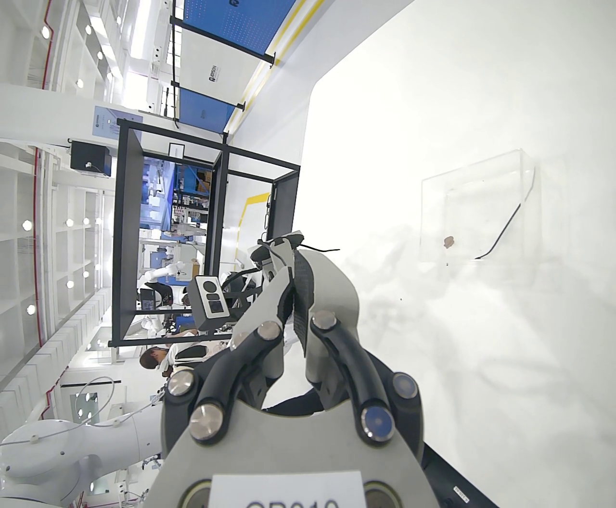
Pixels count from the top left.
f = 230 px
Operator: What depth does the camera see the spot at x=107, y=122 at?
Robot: about 399.8 cm
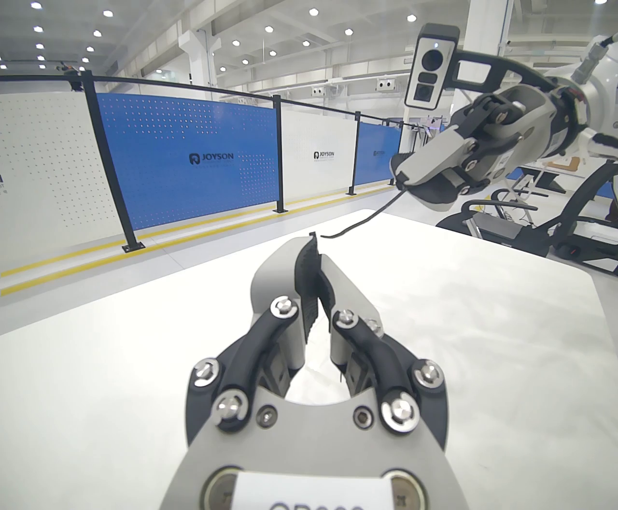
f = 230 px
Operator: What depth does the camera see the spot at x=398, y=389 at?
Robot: about 6.5 cm
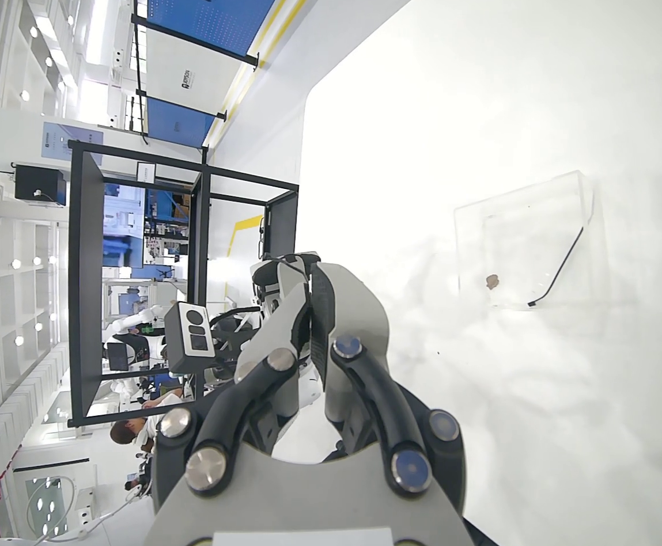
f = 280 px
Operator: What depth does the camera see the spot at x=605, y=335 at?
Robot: about 19.3 cm
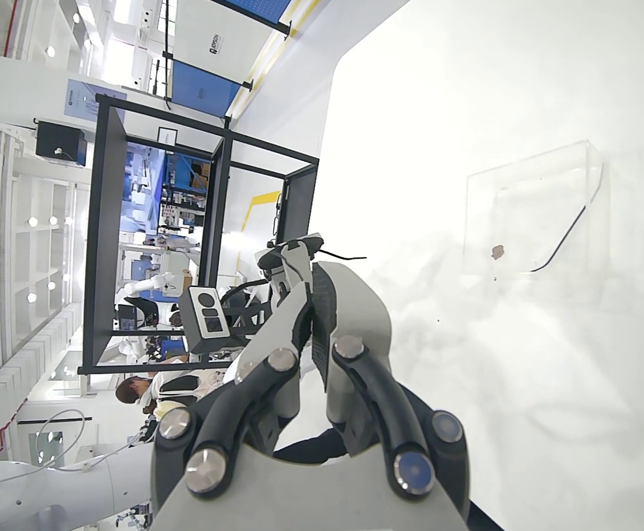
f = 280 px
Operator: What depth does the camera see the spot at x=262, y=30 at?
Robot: about 300.1 cm
